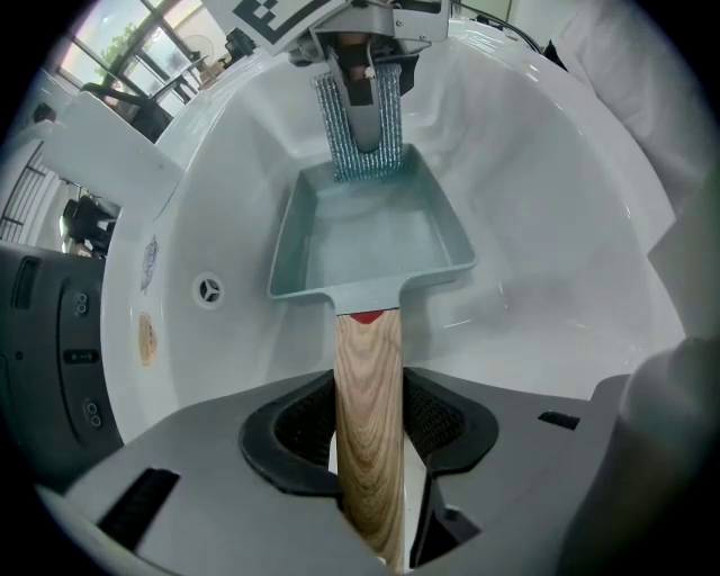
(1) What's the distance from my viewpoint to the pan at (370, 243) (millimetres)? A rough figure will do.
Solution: 165
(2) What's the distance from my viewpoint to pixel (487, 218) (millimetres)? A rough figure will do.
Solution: 163
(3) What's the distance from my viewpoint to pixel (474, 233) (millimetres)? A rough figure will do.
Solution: 162
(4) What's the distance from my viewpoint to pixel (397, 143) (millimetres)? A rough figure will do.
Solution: 154
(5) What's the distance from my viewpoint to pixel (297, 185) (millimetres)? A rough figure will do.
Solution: 190
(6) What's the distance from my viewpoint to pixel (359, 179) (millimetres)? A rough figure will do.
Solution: 190
